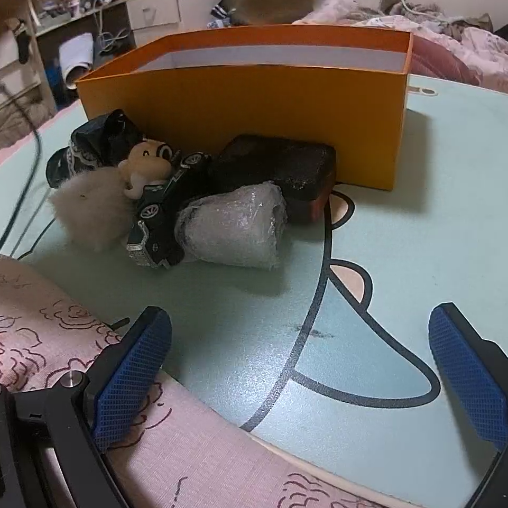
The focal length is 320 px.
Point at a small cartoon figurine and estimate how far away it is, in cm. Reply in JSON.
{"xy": [147, 165], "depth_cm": 17.2}
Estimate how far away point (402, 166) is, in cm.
22.8
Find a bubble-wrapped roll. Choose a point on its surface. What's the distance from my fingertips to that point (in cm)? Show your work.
Where the fingertips would meet: pixel (300, 313), depth ≈ 12.9 cm
Bubble-wrapped roll: pixel (236, 229), depth ≈ 14.7 cm
Forward = object depth - fingertip depth = 14.7 - 12.9 = 1.8 cm
Right of the fingertips ≈ -3.0 cm
Down from the fingertips ≈ -3.5 cm
Total distance = sqrt(forward^2 + right^2 + down^2) = sqrt(1.8^2 + (-3.0)^2 + (-3.5)^2) = 4.9 cm
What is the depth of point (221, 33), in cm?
28.5
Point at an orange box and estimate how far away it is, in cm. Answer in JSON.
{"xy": [212, 105], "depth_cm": 19.4}
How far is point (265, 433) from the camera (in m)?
0.10
